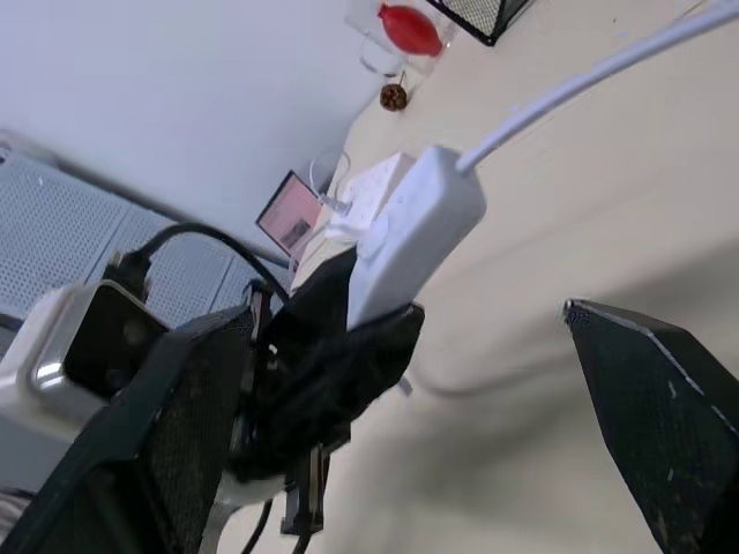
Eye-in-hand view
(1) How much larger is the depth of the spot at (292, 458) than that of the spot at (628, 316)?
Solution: 7.1 centimeters
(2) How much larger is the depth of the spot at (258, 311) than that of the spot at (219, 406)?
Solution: 9.4 centimeters
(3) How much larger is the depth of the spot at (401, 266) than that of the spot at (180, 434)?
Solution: 4.3 centimeters
